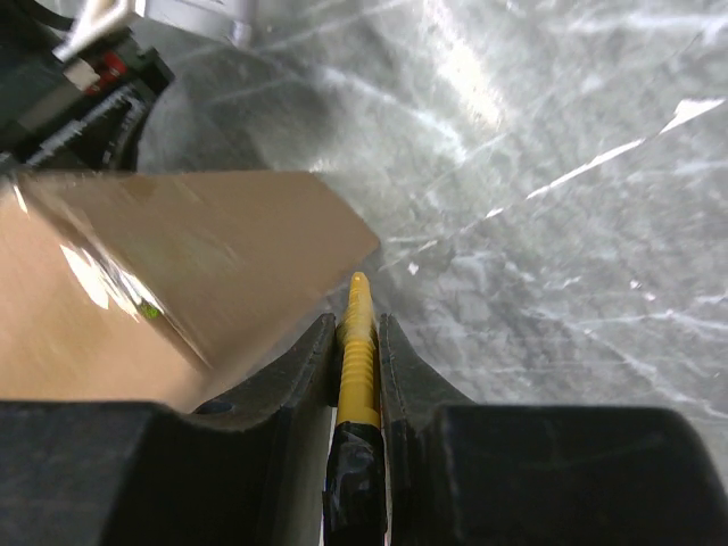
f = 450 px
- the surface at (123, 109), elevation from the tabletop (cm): 9.8
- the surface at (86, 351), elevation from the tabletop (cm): 18.3
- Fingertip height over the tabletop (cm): 12.6
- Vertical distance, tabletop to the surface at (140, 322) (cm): 17.9
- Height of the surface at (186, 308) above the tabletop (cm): 17.0
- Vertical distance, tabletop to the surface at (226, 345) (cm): 16.7
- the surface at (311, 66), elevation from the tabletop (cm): 0.0
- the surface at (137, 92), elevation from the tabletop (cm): 9.4
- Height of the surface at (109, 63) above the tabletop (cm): 10.6
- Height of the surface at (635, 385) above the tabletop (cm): 0.0
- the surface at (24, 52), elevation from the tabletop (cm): 12.1
